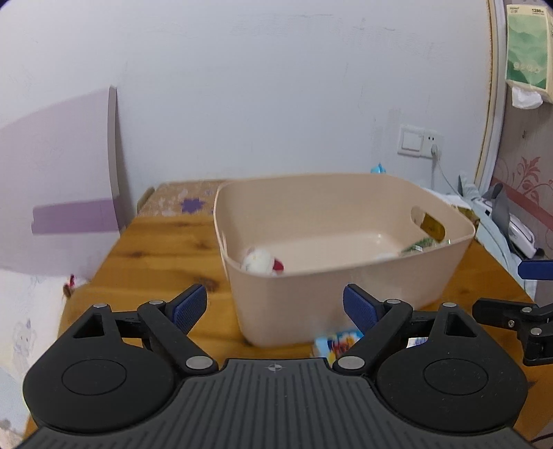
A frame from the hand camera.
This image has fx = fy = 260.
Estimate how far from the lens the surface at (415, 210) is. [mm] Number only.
359
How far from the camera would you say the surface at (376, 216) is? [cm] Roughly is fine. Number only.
42
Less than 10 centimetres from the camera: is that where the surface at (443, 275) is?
no
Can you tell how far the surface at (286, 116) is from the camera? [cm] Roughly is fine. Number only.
61
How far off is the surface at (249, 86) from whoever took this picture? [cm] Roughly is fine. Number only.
56
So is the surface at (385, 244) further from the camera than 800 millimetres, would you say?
no
